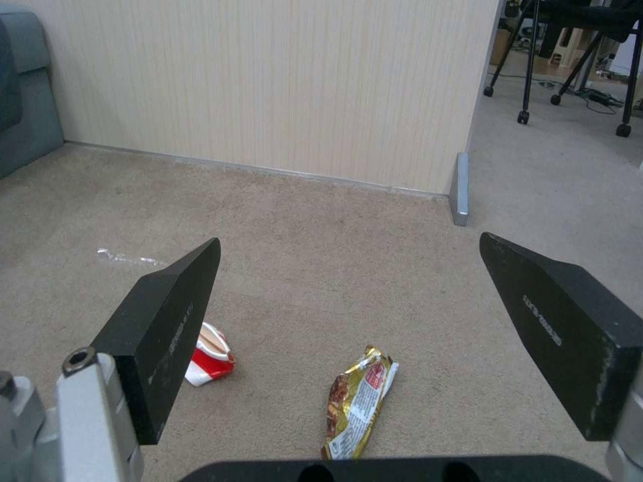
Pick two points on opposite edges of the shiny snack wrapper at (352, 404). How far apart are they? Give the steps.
Actual size ≈ 7.6 cm
Edge pixels: (328, 394), (378, 415)
Apparent size = √((378 - 328)² + (415 - 394)²) = 54 px
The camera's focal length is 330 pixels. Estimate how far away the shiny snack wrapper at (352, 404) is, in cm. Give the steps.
Distance from the camera = focal length · actual size / apparent size = 330 · 7.6 / 54 = 46.4 cm
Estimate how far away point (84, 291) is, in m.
0.61
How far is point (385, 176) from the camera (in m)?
1.02
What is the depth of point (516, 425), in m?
0.49
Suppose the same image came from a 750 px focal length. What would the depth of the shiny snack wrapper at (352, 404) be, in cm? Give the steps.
Distance from the camera = focal length · actual size / apparent size = 750 · 7.6 / 54 = 105.6 cm
